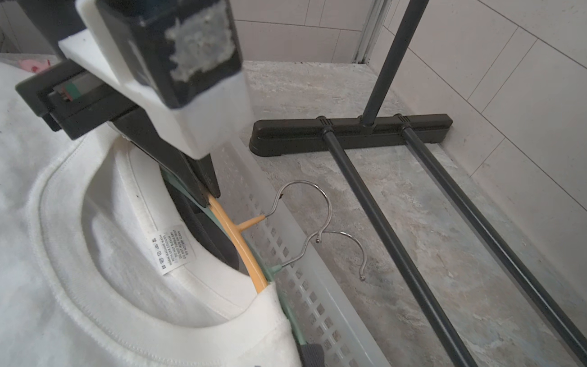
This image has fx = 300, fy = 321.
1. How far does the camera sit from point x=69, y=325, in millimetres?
That's 143 millimetres.
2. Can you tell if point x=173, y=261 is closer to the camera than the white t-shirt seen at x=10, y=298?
Nope
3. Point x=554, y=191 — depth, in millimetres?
The depth is 445 millimetres.
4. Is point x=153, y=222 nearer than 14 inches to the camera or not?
Yep
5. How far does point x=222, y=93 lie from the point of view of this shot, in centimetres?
I'd estimate 10.5 centimetres.
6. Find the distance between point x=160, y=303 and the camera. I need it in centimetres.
That's 17.5 centimetres.
